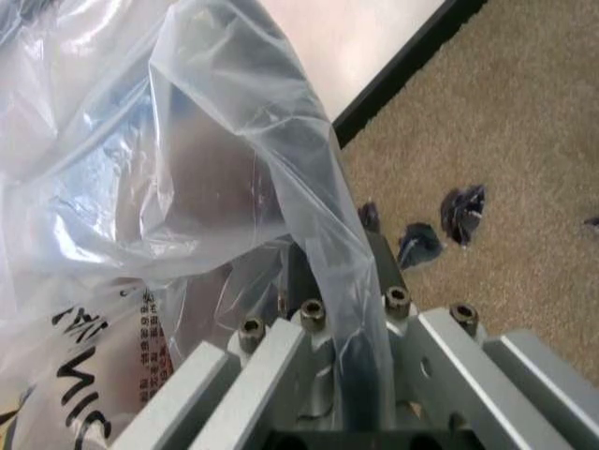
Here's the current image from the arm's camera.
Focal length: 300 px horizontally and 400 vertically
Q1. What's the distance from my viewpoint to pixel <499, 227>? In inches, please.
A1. 14.5in

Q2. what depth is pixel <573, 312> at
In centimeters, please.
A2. 31.4cm

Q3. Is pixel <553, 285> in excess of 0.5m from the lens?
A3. No

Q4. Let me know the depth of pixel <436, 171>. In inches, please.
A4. 16.9in

